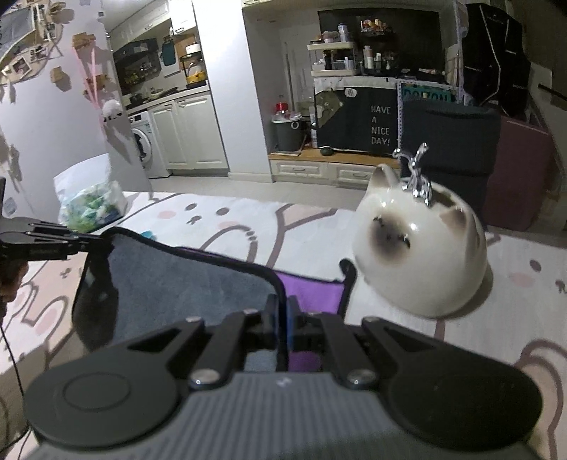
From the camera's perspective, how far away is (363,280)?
0.988 ft

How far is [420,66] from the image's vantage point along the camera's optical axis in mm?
1472

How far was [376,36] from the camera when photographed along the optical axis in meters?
1.300

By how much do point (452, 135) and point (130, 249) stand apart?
97.0 centimetres

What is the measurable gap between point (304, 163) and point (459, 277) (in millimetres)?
1933

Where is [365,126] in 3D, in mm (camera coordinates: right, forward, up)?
(586, 1711, 818)

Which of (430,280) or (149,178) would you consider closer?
(430,280)

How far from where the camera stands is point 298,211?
1.434 ft

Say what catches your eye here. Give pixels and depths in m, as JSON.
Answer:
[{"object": "cat pot", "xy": [418, 255], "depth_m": 0.216}]

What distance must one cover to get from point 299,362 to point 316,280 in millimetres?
120

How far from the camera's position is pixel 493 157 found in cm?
70.4

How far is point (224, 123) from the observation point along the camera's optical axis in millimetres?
2071

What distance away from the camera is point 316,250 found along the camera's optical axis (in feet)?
1.162

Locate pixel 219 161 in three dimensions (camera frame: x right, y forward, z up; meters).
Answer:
(-0.614, 2.401, 0.756)

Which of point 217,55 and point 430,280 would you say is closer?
point 430,280

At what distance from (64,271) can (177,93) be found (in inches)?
89.11

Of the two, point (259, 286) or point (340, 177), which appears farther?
point (340, 177)

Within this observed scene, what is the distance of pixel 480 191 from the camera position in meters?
0.809
